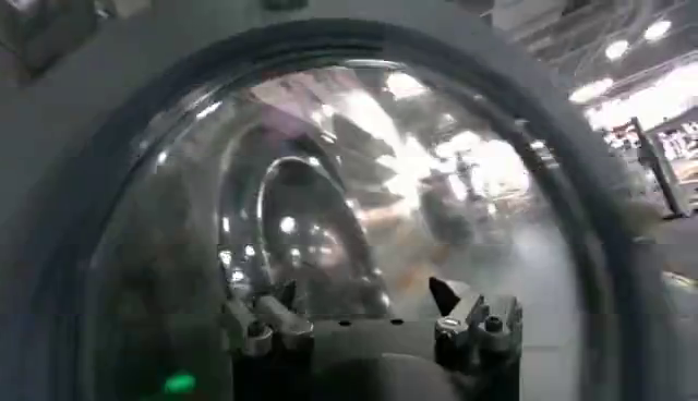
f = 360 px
The distance from the camera to point [611, 110] is 759 cm.
Measured point to point, point [676, 45] and point [611, 110] are 194 cm apart.
Depth comparison of point [554, 34] and point [557, 55]: the farther is point [557, 55].
